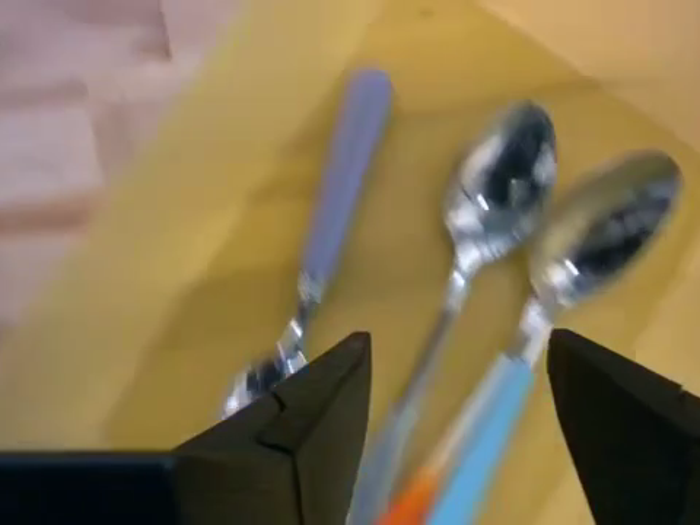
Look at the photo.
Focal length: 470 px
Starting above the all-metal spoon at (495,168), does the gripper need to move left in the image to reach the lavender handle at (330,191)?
yes

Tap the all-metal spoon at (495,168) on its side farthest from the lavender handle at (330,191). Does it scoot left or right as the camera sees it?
left

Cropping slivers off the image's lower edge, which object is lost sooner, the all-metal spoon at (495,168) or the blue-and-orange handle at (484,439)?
the blue-and-orange handle

